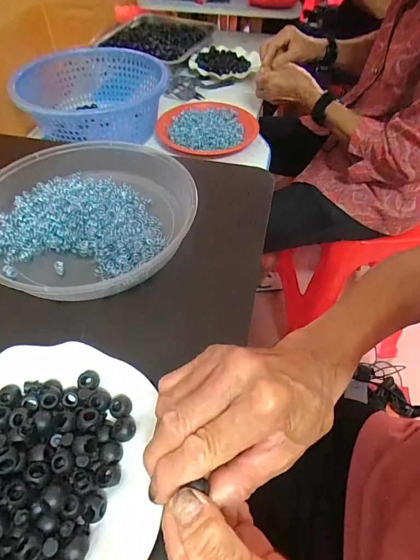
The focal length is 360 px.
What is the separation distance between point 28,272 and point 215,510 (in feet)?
0.946

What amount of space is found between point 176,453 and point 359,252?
2.486 ft

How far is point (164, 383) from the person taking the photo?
0.230m

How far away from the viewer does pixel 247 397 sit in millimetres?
188

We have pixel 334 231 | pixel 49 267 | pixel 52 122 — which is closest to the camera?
pixel 49 267

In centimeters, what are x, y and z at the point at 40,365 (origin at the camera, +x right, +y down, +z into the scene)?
(-13.1, 6.6, 28.1)

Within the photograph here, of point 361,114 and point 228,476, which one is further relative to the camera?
point 361,114

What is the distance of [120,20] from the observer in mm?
1410

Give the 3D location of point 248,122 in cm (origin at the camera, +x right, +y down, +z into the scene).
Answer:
(7.8, -31.7, 73.7)

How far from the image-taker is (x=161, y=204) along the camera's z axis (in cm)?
43.4

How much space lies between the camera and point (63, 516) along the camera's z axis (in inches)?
8.68

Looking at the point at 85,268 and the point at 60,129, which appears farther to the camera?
the point at 60,129

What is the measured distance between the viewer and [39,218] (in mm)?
400

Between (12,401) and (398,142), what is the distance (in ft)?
2.152

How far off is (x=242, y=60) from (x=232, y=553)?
3.379 ft

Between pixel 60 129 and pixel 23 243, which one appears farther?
pixel 60 129

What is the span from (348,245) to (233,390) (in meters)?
0.707

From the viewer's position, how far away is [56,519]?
217 mm

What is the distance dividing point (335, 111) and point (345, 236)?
25.6 cm

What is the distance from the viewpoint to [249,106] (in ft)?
2.749

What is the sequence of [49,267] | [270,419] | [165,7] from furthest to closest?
1. [165,7]
2. [49,267]
3. [270,419]

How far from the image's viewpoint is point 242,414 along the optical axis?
7.28 inches

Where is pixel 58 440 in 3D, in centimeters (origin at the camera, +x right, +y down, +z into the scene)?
(-10.1, 10.7, 24.1)
